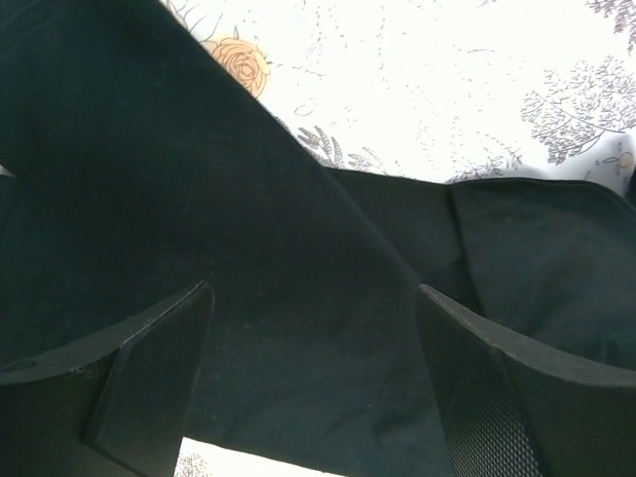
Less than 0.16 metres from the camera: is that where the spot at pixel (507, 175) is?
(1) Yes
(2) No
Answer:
(2) No
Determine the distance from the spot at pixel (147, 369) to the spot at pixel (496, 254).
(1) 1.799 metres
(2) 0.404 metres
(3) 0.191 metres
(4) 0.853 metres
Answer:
(3) 0.191 metres
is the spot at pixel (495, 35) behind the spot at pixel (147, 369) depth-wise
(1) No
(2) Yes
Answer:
(2) Yes
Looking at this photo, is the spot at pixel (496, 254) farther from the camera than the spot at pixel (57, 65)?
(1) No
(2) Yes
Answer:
(2) Yes
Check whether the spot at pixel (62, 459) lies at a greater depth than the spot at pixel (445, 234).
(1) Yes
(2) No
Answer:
(2) No
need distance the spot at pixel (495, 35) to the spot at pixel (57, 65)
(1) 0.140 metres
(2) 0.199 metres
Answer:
(2) 0.199 metres
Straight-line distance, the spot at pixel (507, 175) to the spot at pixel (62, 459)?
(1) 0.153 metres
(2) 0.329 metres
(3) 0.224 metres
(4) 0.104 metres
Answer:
(3) 0.224 metres
